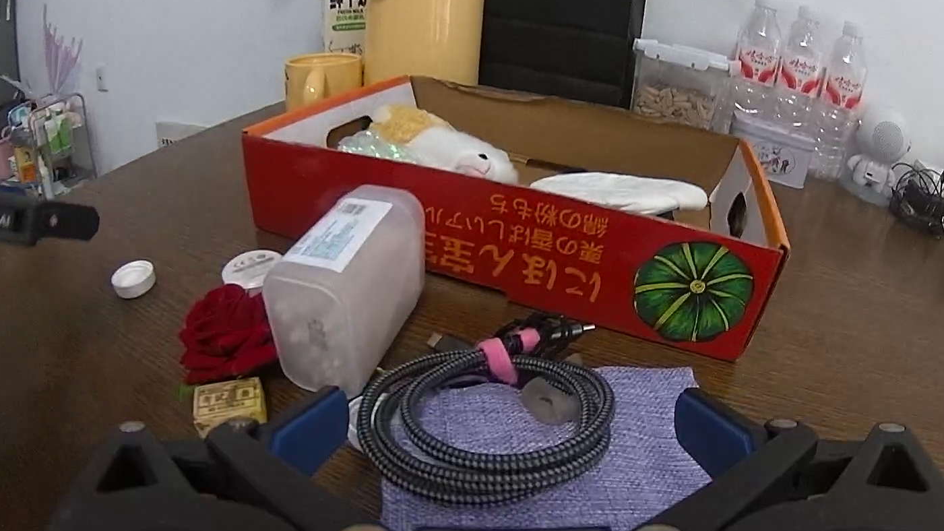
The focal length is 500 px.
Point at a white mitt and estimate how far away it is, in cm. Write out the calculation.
Location: (621, 191)
Edges: (530, 183), (707, 203)
Apparent size = √((707 − 530)² + (203 − 183)²) = 178 px
True size ≈ 11.4 cm
Distance = focal length × true size ÷ apparent size = 500 × 11.4 ÷ 178 = 32.0 cm
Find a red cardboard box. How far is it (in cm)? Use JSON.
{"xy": [581, 252], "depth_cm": 24.8}
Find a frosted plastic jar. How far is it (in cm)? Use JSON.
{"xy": [347, 284], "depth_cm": 18.3}
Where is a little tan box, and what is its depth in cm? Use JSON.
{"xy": [230, 403], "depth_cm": 18.1}
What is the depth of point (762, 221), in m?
0.263
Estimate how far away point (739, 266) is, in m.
0.223
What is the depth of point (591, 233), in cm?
24.2
